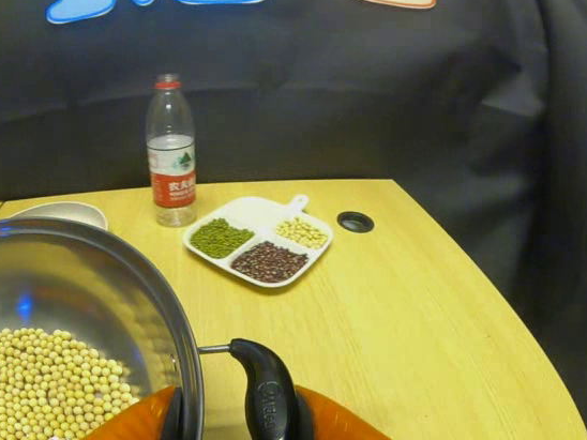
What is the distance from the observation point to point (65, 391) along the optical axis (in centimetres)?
15.6

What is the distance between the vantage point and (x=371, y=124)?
0.572m

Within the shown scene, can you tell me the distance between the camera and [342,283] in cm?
38.1

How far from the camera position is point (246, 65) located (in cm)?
48.1

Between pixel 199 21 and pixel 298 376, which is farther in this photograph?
pixel 199 21

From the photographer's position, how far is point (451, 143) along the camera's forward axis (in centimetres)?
60.5

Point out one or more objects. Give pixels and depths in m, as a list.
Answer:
- counter (418, 339): 0.313 m

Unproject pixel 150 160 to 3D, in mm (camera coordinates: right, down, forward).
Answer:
(-175, -89, 398)

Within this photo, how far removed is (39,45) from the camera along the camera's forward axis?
361mm

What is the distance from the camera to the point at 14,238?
0.599ft

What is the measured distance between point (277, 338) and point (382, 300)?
0.425ft

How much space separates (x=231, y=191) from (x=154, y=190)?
153 mm

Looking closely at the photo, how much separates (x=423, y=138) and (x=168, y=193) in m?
0.463

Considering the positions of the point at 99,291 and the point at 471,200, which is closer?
the point at 99,291

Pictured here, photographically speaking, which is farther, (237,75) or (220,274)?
(237,75)

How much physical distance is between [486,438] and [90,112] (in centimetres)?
68.8

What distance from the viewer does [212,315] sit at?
0.321 m

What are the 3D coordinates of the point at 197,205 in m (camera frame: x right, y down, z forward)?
(-0.143, -0.027, 0.504)
